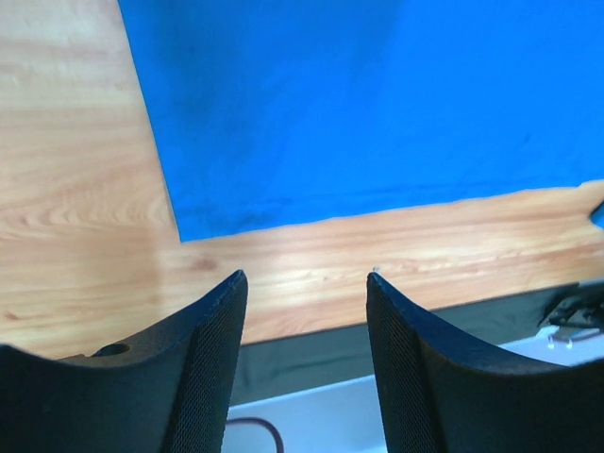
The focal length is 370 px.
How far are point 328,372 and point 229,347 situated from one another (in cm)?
33.9

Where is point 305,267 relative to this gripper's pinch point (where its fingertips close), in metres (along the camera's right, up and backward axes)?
(-0.001, -0.010, -0.143)

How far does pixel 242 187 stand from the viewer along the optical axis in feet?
0.73

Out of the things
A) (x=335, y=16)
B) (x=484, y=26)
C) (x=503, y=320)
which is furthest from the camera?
(x=503, y=320)

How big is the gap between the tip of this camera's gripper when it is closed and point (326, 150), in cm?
9.8

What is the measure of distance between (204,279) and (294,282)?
2.86 inches

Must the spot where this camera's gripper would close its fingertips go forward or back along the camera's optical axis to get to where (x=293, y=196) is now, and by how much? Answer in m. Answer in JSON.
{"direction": "forward", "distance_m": 0.088}

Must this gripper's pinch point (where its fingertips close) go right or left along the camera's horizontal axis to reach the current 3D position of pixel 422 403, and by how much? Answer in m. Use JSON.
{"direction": "right", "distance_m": 0.024}

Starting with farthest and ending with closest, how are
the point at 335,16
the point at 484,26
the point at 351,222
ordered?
1. the point at 351,222
2. the point at 484,26
3. the point at 335,16

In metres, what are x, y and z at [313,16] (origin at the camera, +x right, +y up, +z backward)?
(0.002, 0.097, -0.167)

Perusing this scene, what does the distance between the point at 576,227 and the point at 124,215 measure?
40.3 centimetres

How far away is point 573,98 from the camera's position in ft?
0.80

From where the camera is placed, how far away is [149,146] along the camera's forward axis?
0.19 metres

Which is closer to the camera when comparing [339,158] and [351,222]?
[339,158]

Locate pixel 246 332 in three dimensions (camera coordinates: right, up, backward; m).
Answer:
(-0.056, -0.094, -0.334)

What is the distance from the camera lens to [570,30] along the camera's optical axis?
20.6 cm

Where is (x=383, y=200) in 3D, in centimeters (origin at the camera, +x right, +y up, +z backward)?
(5.3, 2.0, -26.1)

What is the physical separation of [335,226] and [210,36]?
0.15 metres

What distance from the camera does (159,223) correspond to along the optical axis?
226 mm

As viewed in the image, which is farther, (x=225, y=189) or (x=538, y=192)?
(x=538, y=192)

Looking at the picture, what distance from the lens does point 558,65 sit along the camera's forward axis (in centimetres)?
22.1

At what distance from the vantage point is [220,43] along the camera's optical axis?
16.5cm

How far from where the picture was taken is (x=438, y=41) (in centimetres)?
19.1

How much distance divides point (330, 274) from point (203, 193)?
134 millimetres

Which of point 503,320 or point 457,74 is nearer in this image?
point 457,74

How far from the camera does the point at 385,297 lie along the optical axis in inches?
4.40

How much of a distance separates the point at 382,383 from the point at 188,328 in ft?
0.21
